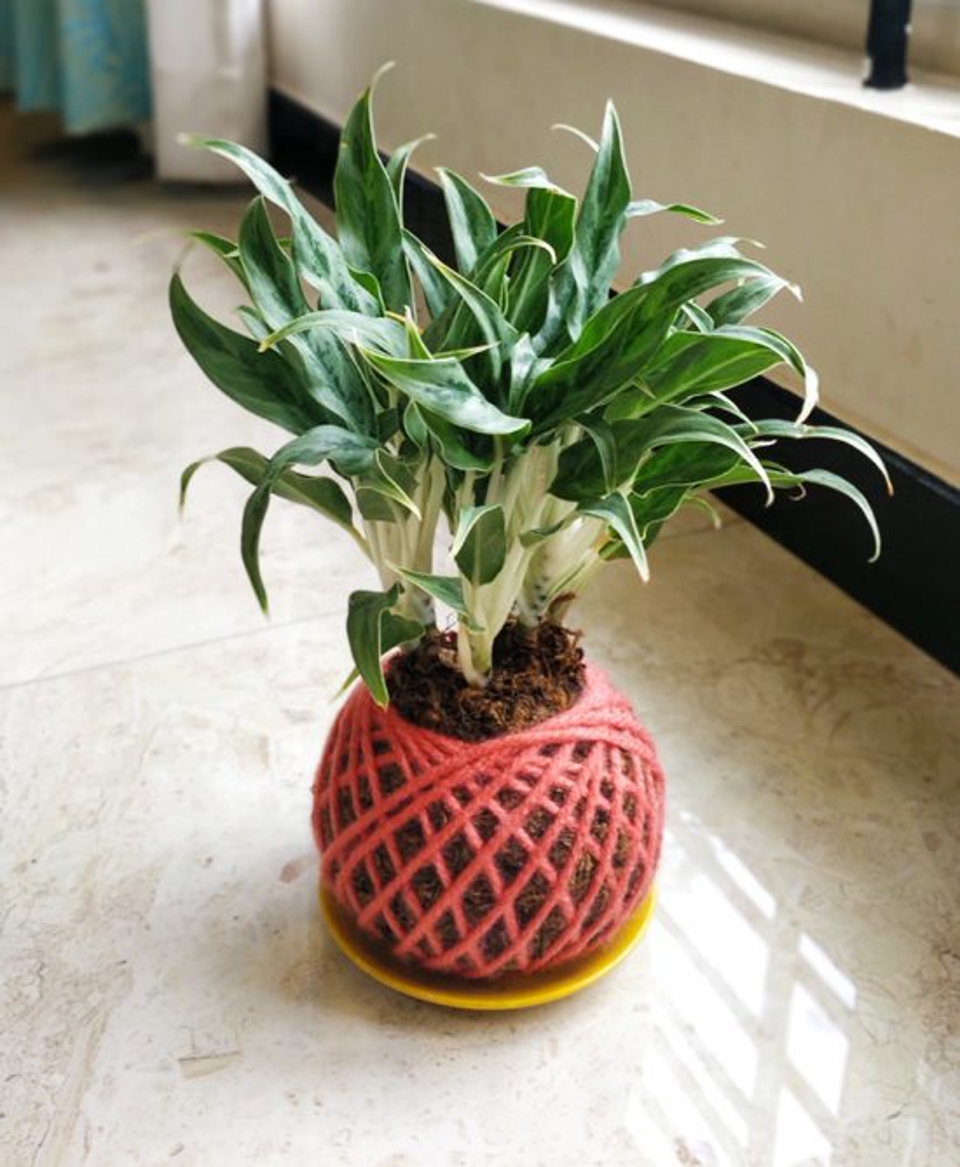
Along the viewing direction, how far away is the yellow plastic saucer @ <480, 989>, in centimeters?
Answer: approximately 77.1 cm
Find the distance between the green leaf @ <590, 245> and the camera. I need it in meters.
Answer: approximately 0.718 m
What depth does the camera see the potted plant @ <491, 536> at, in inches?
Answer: approximately 27.9 in
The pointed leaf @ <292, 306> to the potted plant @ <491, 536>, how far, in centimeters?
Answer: approximately 10.3 cm
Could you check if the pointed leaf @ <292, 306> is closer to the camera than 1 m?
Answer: yes
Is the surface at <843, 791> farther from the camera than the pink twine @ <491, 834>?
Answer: yes
